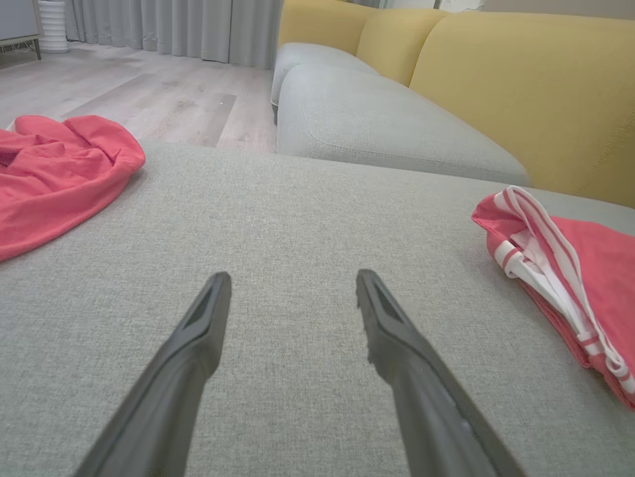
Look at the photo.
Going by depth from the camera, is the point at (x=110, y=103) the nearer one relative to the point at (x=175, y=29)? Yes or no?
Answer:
yes
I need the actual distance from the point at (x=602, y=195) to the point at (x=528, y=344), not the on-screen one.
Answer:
0.71m
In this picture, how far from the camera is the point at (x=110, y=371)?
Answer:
0.16m
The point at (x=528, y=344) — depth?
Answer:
0.24m
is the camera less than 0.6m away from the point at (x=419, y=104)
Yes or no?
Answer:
no
